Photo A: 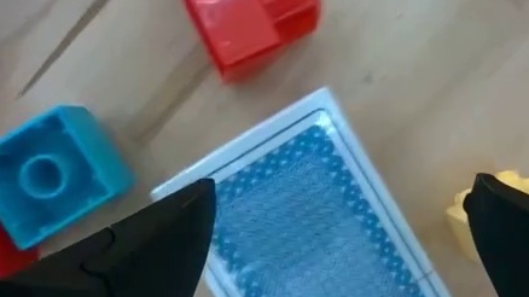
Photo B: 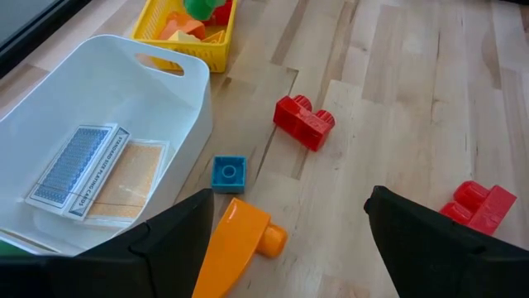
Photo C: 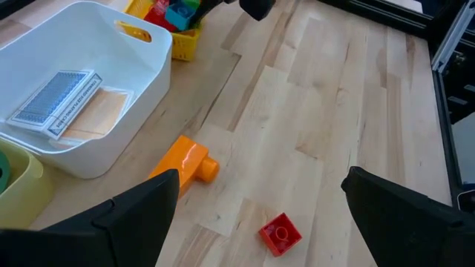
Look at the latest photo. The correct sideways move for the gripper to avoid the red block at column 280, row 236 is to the left.
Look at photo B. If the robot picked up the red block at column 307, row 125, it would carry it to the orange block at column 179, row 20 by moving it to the left in the frame.
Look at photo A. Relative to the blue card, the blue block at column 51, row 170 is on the left in the image.
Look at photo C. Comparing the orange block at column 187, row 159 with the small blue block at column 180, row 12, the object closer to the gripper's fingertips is the orange block.
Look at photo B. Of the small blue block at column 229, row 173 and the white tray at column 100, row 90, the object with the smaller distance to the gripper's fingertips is the small blue block.
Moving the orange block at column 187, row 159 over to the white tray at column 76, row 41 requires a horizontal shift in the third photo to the left.
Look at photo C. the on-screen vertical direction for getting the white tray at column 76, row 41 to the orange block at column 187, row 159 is down
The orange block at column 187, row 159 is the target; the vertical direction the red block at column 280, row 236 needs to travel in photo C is up.
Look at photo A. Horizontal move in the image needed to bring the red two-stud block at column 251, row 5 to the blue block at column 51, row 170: left.
